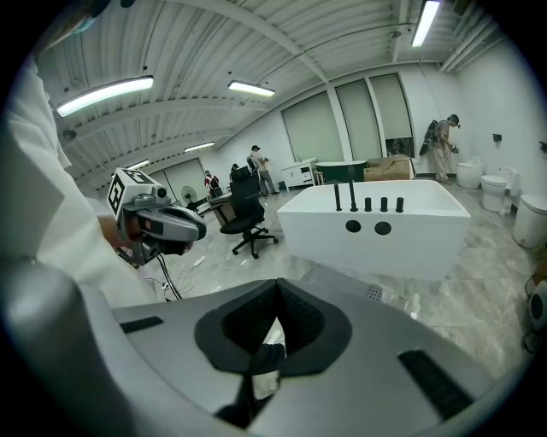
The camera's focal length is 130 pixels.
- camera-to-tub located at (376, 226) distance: 2.4 feet
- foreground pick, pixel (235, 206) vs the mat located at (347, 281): The mat located at (347, 281)
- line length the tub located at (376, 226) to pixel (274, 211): 7.6 feet
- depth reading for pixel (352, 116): 8.2 feet
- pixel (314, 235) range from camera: 3.6 feet
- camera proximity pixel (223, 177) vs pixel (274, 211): Pixel (274, 211)
